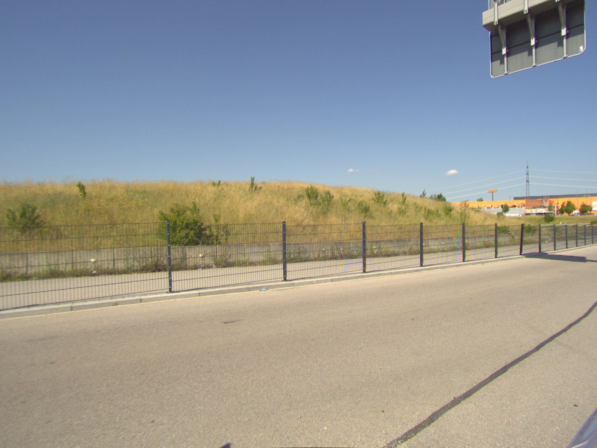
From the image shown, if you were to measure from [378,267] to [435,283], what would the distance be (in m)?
3.22

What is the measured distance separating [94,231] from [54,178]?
11545 mm

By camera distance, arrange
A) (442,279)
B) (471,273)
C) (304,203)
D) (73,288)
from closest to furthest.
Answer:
(73,288) → (442,279) → (471,273) → (304,203)

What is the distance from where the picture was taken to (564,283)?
865 centimetres

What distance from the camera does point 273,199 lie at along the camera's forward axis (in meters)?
22.5

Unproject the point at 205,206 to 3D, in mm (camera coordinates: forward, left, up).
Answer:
(19728, 4891, 875)

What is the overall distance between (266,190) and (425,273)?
18.3 meters

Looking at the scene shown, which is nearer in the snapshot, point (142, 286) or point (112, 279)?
point (142, 286)

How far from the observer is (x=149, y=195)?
1990cm

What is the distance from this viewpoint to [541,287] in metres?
8.13

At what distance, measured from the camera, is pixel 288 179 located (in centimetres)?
3666

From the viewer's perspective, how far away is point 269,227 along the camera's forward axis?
1877cm

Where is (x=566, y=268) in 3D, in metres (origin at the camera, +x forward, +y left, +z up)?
(11.75, -8.80, -1.39)

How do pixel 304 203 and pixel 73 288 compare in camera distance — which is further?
pixel 304 203

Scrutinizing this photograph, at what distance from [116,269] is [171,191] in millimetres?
13813

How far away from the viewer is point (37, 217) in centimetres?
1406

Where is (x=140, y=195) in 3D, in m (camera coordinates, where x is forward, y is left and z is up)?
(20.60, 8.56, 1.52)

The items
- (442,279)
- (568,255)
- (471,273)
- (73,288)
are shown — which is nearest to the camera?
(73,288)

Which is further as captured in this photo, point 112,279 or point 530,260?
point 530,260

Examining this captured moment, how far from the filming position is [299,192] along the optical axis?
30260 mm

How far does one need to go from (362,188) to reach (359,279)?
32264 mm

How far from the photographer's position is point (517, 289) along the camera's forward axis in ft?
26.0

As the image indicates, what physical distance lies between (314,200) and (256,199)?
17.7 ft
